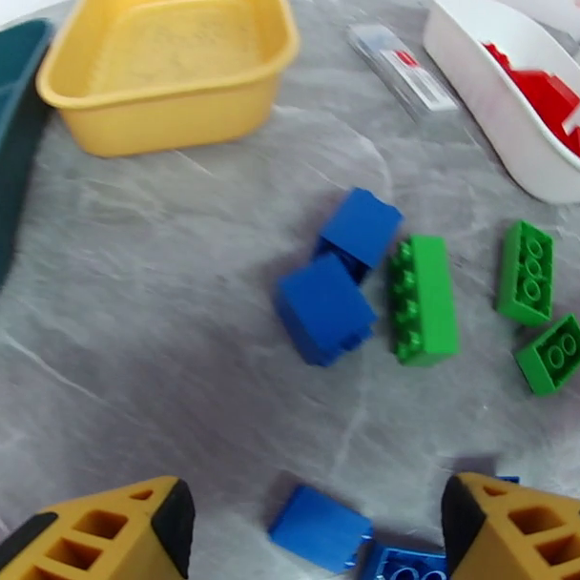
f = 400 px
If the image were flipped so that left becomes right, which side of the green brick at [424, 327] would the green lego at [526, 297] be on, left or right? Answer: left
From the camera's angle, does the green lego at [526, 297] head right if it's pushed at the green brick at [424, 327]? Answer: no
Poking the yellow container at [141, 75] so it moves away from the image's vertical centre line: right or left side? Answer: right
